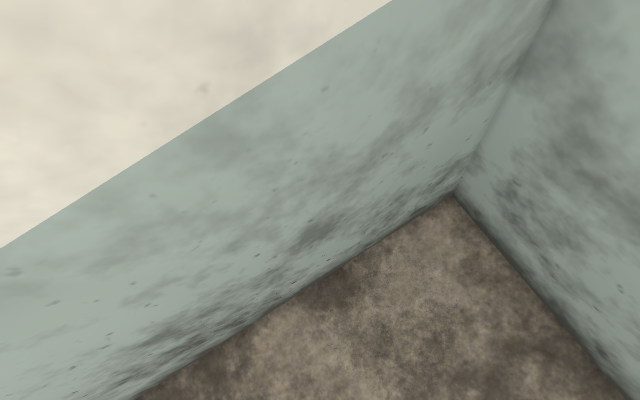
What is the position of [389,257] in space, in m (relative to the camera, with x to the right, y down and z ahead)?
(0.271, 0.224, 1.274)

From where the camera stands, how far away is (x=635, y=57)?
443 millimetres

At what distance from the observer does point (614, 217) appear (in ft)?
2.077

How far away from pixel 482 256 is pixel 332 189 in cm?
84.5

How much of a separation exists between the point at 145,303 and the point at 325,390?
816 millimetres

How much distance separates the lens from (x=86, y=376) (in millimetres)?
765

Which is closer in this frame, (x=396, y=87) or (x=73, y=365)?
(x=396, y=87)

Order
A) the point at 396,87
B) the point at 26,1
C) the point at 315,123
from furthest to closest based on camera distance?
the point at 396,87, the point at 315,123, the point at 26,1

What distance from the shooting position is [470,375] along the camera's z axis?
109.6 centimetres

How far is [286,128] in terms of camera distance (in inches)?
16.08

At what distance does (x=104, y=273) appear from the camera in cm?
45.7

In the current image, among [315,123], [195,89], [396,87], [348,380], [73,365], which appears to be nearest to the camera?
[195,89]

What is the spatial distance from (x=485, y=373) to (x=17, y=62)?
1332 mm

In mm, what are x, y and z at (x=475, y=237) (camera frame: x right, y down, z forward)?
(588, 142, 1236)

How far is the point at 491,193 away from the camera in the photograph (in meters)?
1.009

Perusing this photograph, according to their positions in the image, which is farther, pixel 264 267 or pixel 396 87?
pixel 264 267

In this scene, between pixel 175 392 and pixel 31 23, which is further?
pixel 175 392

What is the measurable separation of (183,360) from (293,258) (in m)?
0.665

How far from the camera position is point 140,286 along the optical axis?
544 millimetres

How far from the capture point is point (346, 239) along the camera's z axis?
3.283ft

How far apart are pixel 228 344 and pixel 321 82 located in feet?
3.956

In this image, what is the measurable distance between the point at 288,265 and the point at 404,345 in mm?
578

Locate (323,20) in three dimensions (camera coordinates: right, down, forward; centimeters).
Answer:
(0.3, -16.9, 30.7)
